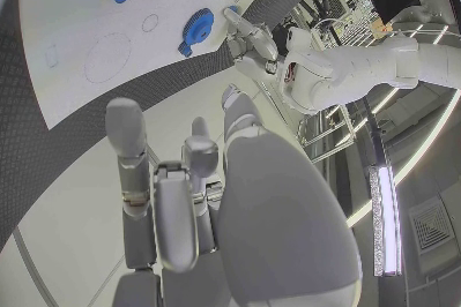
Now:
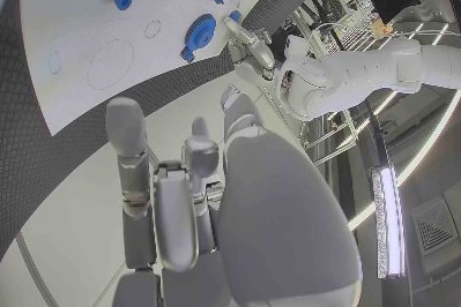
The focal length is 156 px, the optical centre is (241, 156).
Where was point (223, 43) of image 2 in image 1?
[222, 38]
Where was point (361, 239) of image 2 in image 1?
[358, 238]
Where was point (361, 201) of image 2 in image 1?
[358, 199]
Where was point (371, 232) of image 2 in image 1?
[368, 230]
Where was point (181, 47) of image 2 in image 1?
[179, 42]
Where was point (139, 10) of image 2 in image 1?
[136, 4]
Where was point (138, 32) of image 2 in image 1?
[135, 26]
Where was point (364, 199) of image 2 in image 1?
[361, 197]
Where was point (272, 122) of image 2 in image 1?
[271, 122]
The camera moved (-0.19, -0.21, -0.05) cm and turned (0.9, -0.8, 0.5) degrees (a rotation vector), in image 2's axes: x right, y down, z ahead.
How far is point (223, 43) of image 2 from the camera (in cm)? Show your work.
Match in image 1: (222, 38)
Lens distortion: too large to triangulate
Depth by eye ≈ 37.7 cm
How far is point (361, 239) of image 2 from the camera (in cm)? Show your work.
Match in image 1: (358, 238)
Lens distortion: too large to triangulate
Depth by eye ≈ 181.3 cm
